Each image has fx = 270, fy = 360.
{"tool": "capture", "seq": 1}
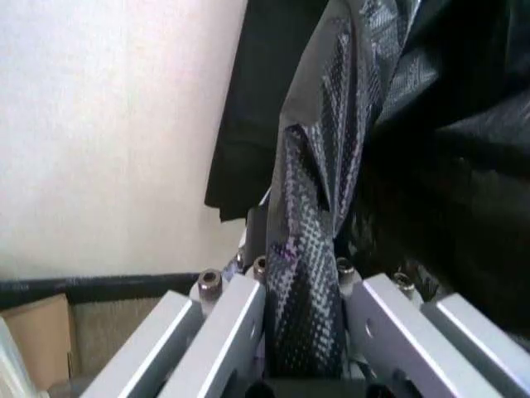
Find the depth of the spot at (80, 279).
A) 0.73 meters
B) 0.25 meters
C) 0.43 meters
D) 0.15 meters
C
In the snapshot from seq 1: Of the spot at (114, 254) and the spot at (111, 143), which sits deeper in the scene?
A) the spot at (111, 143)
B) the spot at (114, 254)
B
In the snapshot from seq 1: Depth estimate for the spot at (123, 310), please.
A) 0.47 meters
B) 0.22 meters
A
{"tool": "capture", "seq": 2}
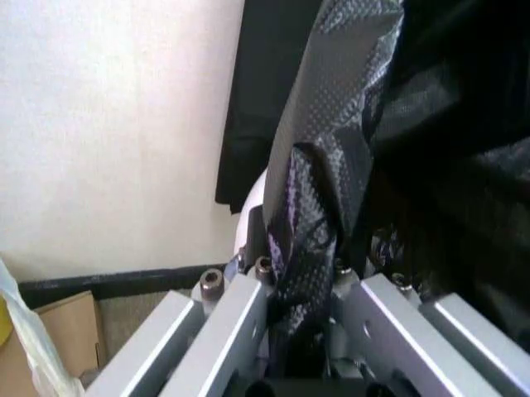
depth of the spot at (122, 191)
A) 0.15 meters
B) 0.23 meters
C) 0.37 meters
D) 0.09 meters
C
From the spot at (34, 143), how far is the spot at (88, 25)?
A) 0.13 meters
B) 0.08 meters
A
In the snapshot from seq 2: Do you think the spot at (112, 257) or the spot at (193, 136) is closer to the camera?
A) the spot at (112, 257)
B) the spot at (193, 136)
B
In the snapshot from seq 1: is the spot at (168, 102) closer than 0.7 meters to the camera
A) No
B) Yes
B
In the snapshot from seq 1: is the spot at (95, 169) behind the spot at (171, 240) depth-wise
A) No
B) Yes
A
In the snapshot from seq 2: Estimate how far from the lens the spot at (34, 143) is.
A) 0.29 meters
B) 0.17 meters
A
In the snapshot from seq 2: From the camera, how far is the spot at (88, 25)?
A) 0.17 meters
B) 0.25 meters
B
